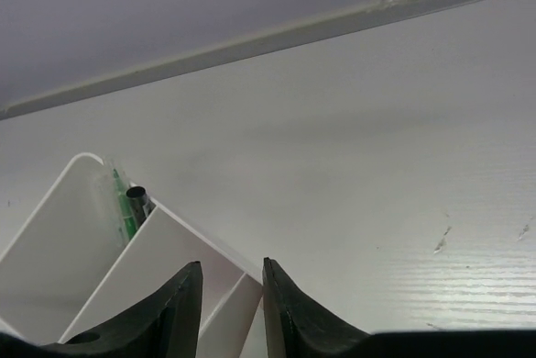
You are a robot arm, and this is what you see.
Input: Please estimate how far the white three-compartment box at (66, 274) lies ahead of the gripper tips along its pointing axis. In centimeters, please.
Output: 3.1 cm
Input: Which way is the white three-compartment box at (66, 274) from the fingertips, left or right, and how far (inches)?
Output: Left 3.9 in
